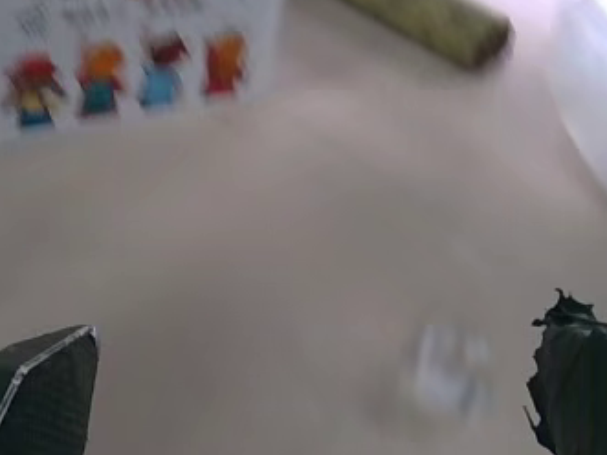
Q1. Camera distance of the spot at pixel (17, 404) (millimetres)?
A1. Roughly 71 mm.

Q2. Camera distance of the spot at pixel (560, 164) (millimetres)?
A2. Roughly 452 mm.

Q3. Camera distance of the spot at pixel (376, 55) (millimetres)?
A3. Roughly 507 mm.

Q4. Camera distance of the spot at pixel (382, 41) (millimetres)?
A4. Roughly 522 mm.

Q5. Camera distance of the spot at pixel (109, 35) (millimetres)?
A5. Roughly 387 mm.

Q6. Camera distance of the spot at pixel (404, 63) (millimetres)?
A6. Roughly 507 mm.

